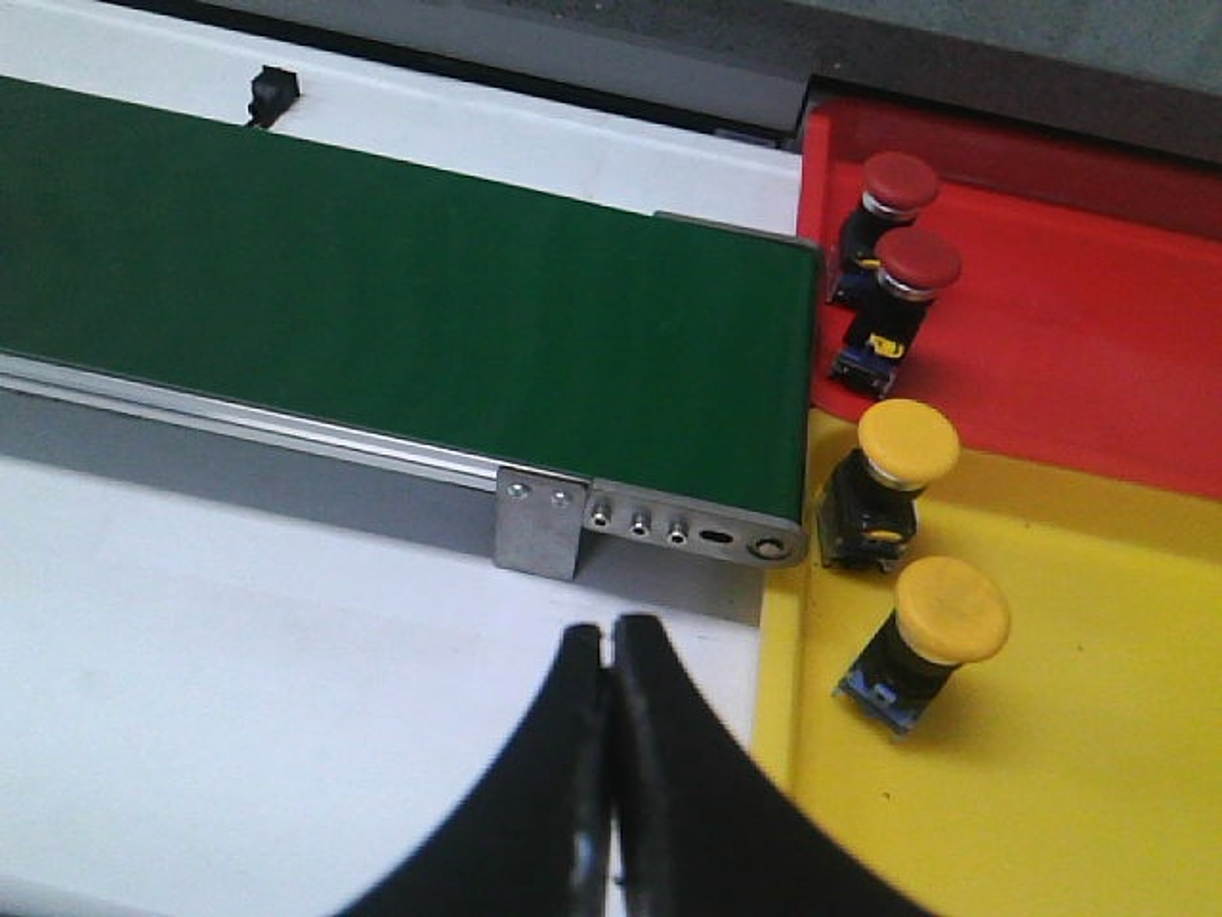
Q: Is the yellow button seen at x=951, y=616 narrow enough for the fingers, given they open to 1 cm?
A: Nope.
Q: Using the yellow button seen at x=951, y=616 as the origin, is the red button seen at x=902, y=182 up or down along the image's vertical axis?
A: Up.
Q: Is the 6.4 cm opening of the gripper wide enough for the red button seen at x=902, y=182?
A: Yep.
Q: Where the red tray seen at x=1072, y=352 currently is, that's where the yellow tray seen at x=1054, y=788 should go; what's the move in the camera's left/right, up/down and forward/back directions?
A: 7.7 cm right, 17.3 cm up and 14.2 cm forward.
